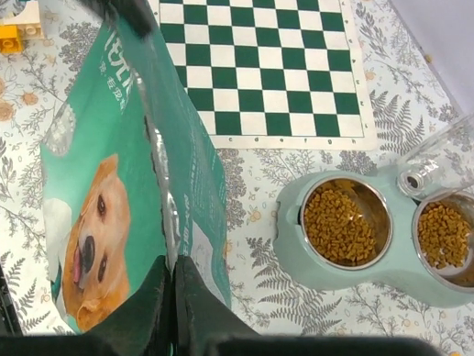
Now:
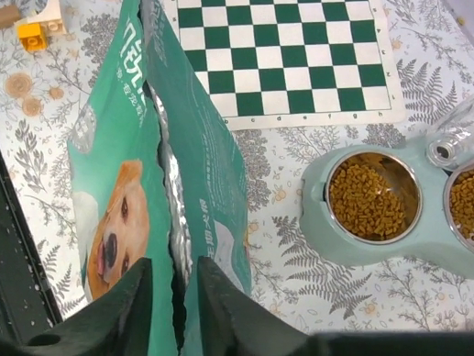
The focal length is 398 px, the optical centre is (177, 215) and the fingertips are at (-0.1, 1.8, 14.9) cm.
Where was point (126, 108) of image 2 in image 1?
[109, 103]
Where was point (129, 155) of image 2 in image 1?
[107, 153]
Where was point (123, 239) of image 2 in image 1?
[101, 240]
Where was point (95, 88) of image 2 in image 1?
[76, 95]
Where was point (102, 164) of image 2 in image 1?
[78, 166]
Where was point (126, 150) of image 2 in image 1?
[105, 149]
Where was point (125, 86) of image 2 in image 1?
[109, 80]
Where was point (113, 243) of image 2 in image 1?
[90, 246]
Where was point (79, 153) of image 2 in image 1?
[54, 156]
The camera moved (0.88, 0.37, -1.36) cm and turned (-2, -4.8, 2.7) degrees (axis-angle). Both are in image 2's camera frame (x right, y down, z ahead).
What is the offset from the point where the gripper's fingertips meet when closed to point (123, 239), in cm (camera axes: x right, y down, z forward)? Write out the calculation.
In image 1: (101, 240)
Lens distortion: small
Without the rotation = (101, 240) rotated by (2, 4.8, -2.7) degrees = (136, 229)
Shift in x = 136 − 123 = 13 px
Pixels from centre = 136 − 177 = -41 px
Depth = (focal length × move right − pixels from centre × move ahead) / shift = (398 × 0.88 − (-41) × (-1.36)) / 13 = (350.24 − 55.76) / 13 = 294.48 / 13 = 22.7 cm
Right of the camera = (x − centre x) × depth / focal length = (123 − 177) × 22.7 / 398 = -3.1 cm
Down from the camera = (y − centre y) × depth / focal length = (239 − 215) × 22.7 / 398 = 1.4 cm
From the fingertips = (right, down, depth) − fingertips = (-3.1, 1.4, 22.7) − (-0.1, 1.8, 14.9) = (-3.0, -0.4, 7.8) cm
Is that point where the fingertips would close? no
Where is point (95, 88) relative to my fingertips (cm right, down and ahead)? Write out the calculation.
In image 1: (76, 95)
Lens distortion: small
Without the rotation = (76, 95) rotated by (2, 4.8, -2.7) degrees = (104, 86)
Shift in x = 104 − 95 = 9 px, too small to triangulate
Estimated depth ≈ 28.5 cm
Right of the camera = (x − centre x) × depth / focal length = (95 − 177) × 28.5 / 398 = -5.9 cm
Down from the camera = (y − centre y) × depth / focal length = (88 − 215) × 28.5 / 398 = -9.1 cm
From the fingertips = (right, down, depth) − fingertips = (-5.9, -9.1, 28.5) − (-0.1, 1.8, 14.9) = (-5.8, -10.9, 13.6) cm
Is that point where the fingertips would close? no
